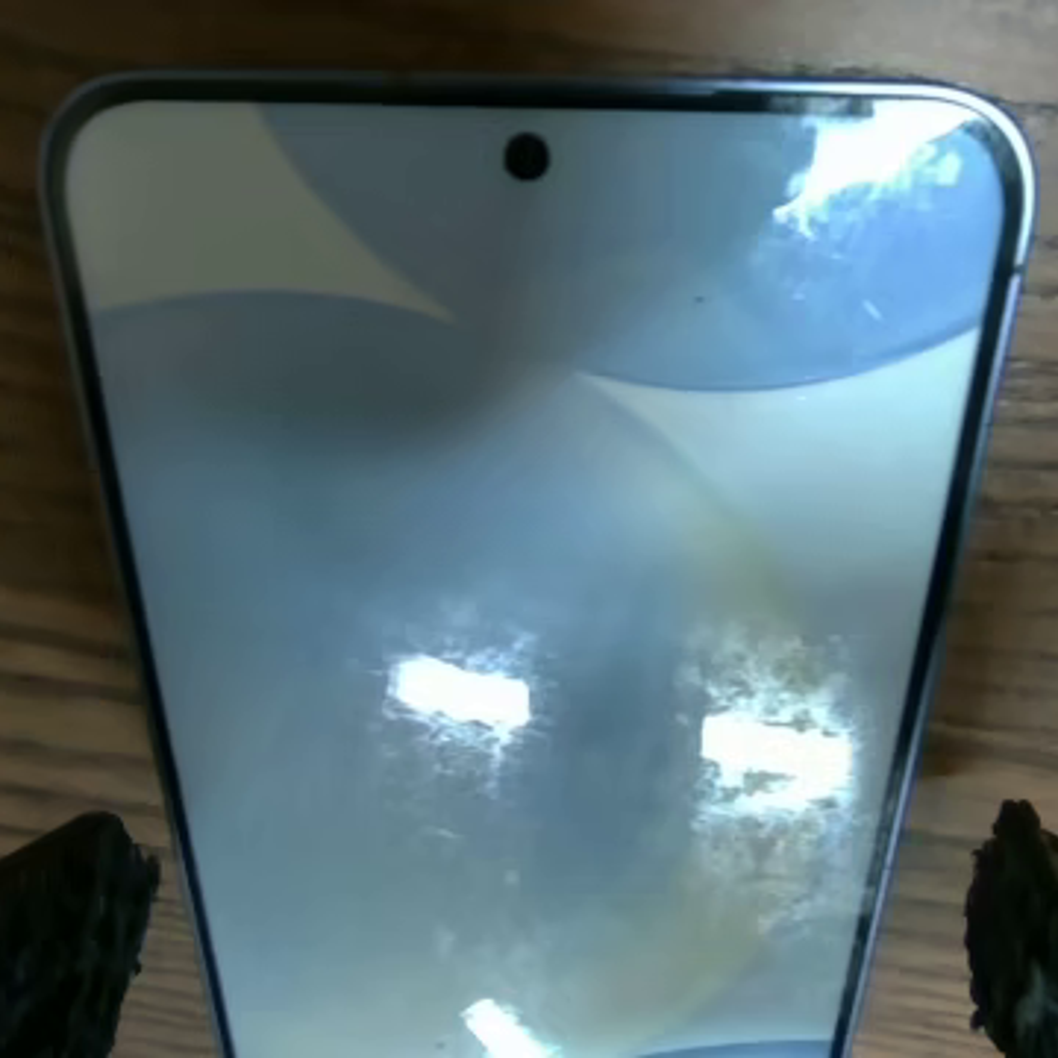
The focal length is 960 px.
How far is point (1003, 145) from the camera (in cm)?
6.9
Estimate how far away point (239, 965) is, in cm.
10.8
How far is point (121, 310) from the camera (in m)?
0.076
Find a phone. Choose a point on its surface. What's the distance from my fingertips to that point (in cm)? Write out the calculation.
Where the fingertips would meet: pixel (562, 869), depth ≈ 9.5 cm
Phone: pixel (542, 348), depth ≈ 7.6 cm
Ahead = object depth - fingertip depth = 7.6 - 9.5 = -1.9 cm
Right of the fingertips ≈ -0.1 cm
Down from the fingertips ≈ -4.8 cm
Distance = √(ahead² + right² + down²) = √((-1.9)² + (-0.1)² + (-4.8)²) = 5.2 cm
